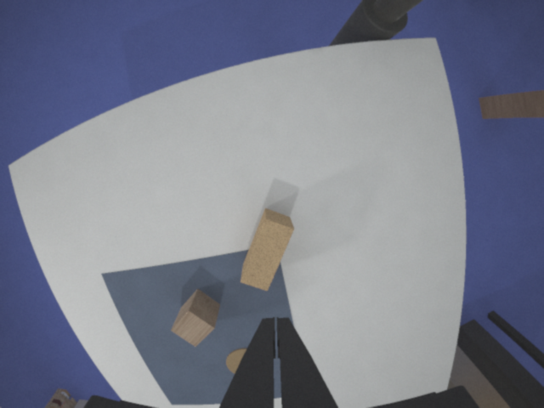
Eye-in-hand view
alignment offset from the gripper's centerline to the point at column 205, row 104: Left: 11.0 cm, up: 18.8 cm
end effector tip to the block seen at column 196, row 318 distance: 31.0 cm
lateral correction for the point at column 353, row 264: Right
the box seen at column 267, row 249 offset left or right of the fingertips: Left: 0.9 cm
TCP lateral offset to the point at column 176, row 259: Left: 17.6 cm
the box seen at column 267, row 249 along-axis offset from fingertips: 24.3 cm
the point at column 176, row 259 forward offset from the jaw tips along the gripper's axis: 30.8 cm
